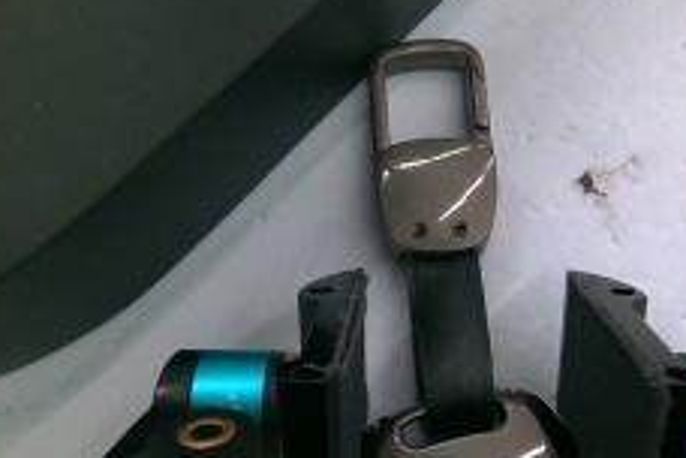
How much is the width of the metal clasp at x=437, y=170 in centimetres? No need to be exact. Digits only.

2

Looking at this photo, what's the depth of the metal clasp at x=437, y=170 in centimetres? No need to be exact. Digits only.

11

